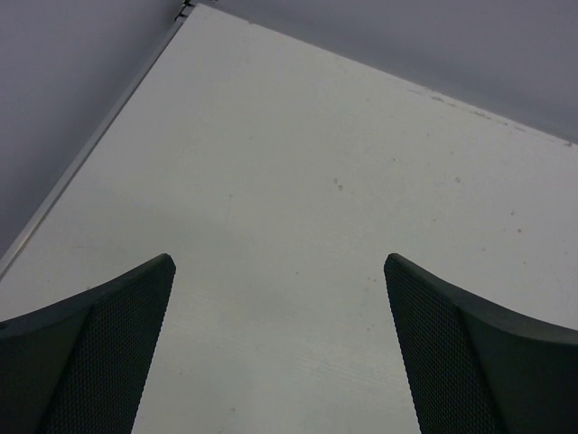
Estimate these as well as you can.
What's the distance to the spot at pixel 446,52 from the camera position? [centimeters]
approximately 55.5 cm

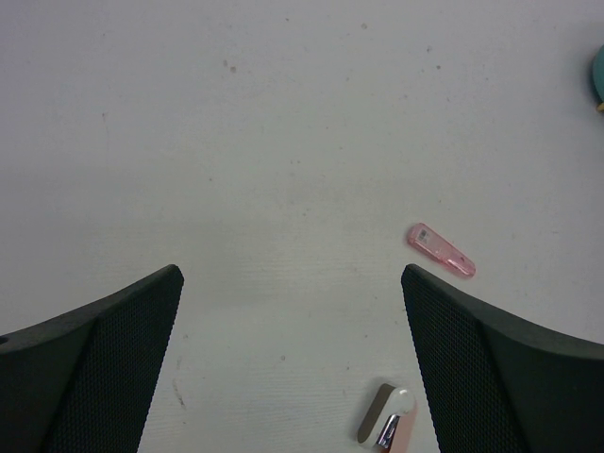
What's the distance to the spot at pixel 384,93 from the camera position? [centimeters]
approximately 44.2 cm

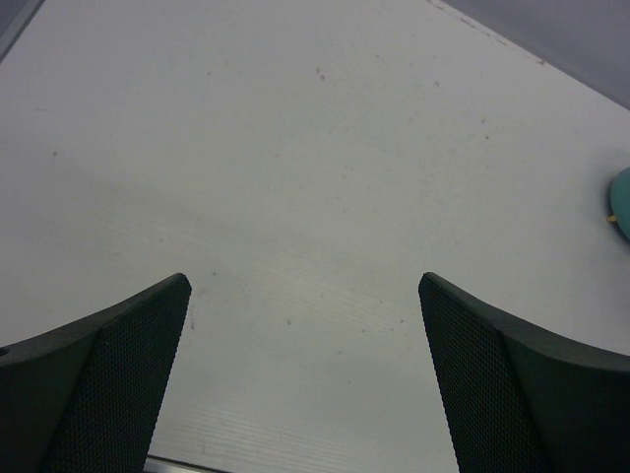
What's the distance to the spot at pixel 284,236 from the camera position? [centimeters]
approximately 42.6 cm

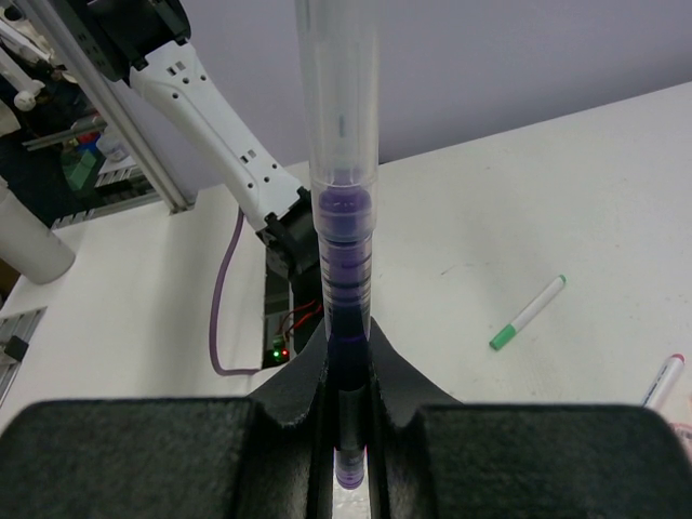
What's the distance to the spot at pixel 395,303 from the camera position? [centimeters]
approximately 53.2 cm

